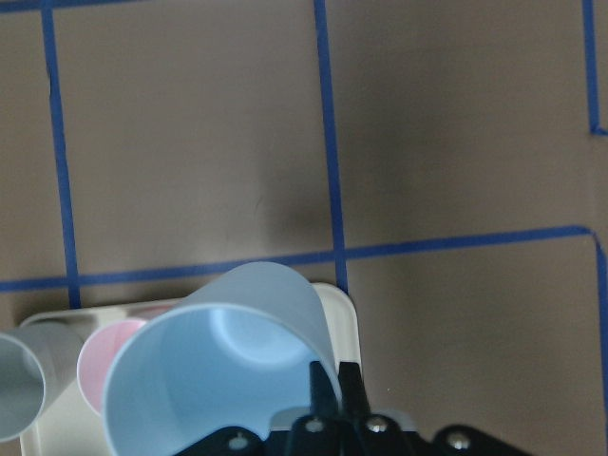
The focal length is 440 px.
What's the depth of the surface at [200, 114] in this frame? Around 411 mm.
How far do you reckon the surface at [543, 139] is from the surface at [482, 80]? Around 84 mm.
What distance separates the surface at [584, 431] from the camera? Around 430 mm.
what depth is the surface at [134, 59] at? Around 407 mm.
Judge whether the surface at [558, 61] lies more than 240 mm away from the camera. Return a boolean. True
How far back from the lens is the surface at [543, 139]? Around 433 mm.
